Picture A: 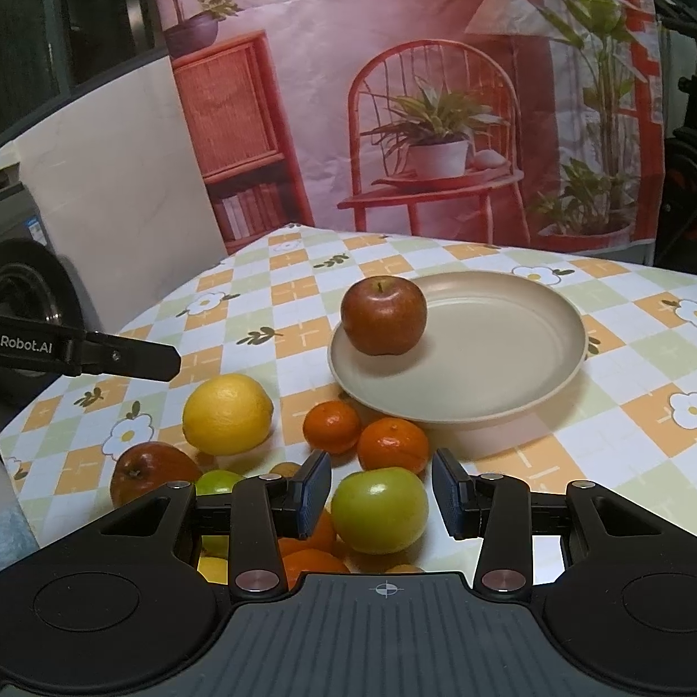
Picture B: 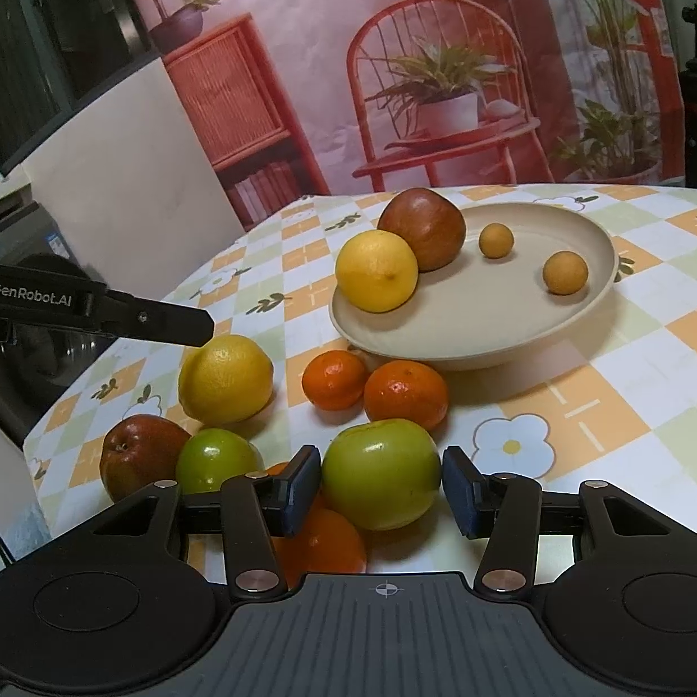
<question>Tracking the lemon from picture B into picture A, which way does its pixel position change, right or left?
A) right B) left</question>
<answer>B</answer>
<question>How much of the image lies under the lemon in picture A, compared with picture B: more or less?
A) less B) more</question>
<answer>A</answer>
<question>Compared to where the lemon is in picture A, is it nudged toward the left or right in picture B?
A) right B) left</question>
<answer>A</answer>
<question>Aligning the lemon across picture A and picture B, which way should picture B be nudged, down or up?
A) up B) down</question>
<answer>B</answer>
